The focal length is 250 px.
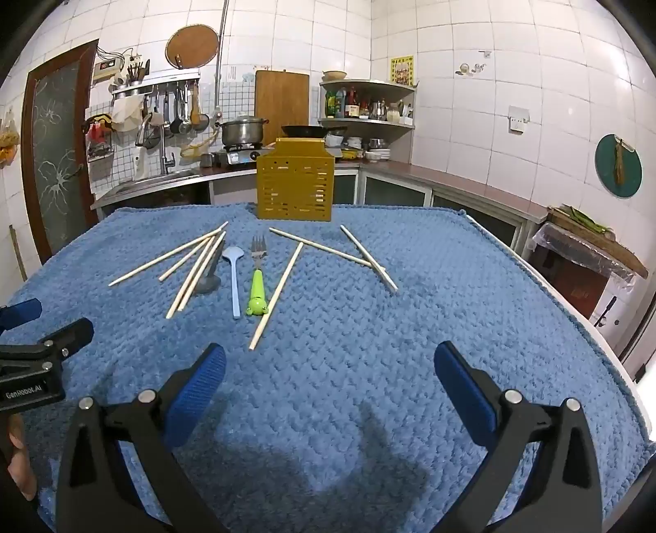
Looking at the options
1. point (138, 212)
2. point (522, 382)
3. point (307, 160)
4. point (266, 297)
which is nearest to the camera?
point (522, 382)

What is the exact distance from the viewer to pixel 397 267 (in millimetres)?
351

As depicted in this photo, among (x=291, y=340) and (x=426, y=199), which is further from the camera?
(x=426, y=199)

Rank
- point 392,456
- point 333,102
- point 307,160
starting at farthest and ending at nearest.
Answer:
point 333,102, point 307,160, point 392,456

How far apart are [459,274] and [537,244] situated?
863 mm

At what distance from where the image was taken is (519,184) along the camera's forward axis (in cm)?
114.0

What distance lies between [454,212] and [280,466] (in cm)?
66.4

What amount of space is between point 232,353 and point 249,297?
7.6cm

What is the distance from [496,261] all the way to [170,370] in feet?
1.648

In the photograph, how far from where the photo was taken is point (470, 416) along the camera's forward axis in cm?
6.6

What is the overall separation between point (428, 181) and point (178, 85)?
5.127 ft

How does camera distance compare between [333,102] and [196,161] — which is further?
[333,102]

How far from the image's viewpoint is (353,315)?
0.846ft

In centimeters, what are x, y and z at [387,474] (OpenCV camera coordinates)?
(3.8, 13.1, 11.8)

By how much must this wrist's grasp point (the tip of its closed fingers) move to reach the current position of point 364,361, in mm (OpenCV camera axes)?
(30, 42, 77)

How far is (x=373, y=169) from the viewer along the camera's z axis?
138.7cm

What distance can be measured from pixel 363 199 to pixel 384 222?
3.557 feet

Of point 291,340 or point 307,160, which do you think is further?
point 307,160

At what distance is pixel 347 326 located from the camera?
0.243 metres

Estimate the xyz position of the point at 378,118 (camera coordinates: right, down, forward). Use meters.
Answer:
(0.363, -1.103, 1.592)

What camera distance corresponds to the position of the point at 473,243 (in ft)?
1.493

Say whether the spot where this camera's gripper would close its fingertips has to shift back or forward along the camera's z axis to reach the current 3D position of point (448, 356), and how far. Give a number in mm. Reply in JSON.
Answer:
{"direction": "back", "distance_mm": 39}

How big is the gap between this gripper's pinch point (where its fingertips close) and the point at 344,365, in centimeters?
8.6

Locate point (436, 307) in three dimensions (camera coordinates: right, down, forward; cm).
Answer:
(12.6, 4.5, 27.3)

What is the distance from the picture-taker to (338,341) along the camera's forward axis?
0.226 meters

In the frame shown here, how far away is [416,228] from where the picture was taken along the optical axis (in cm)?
50.1

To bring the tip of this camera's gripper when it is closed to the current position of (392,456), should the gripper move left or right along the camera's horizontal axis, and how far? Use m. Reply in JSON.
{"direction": "right", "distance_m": 0.041}
